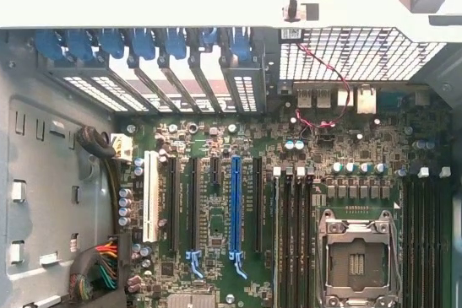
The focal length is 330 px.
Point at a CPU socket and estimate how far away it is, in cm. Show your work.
Location: (356, 250)
Edges: (318, 263), (397, 264)
Size in pixels = √((397 − 318)² + (264 − 263)²) = 79 px
True size ≈ 7.7 cm
Depth = focal length × true size / size in pixels = 330 × 7.7 / 79 = 32.2 cm
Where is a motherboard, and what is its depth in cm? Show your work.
Location: (278, 224)
Edges: (132, 234), (450, 236)
Size in pixels = √((450 − 132)² + (236 − 234)²) = 318 px
True size ≈ 31.0 cm
Depth = focal length × true size / size in pixels = 330 × 31.0 / 318 = 32.2 cm
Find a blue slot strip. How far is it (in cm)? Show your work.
Location: (235, 243)
Edges: (232, 157), (238, 273)
Size in pixels = √((238 − 232)² + (273 − 157)²) = 116 px
True size ≈ 11.0 cm
Depth = focal length × true size / size in pixels = 330 × 11.0 / 116 = 31.3 cm
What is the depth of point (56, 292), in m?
0.244
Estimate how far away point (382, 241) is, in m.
0.315
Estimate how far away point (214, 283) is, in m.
0.326
